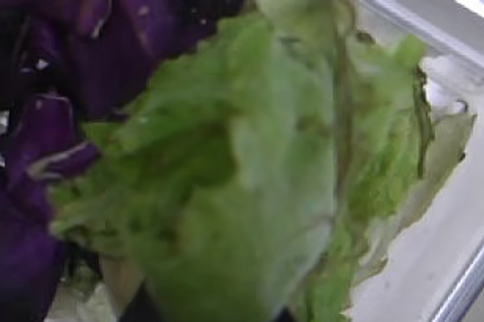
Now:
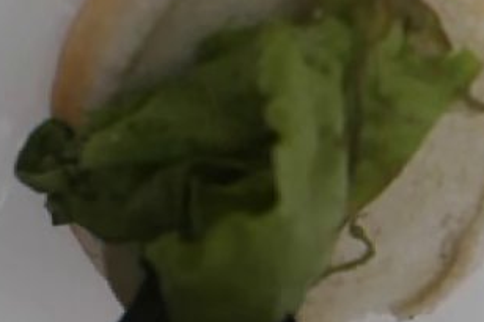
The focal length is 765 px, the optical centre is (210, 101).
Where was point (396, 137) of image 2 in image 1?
moved
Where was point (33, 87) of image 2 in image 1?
out of view
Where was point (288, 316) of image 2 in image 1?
on the gripper
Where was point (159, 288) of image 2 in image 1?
on the gripper
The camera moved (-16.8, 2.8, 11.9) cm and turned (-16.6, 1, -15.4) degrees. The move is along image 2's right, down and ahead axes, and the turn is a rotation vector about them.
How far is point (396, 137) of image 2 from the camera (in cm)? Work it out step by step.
Match in image 1: it moved, so can't triangulate
Depth by eye ~ 11.7 cm
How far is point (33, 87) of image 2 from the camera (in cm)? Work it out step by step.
Match in image 1: out of view, so can't triangulate
Depth by eye ~ 15.4 cm
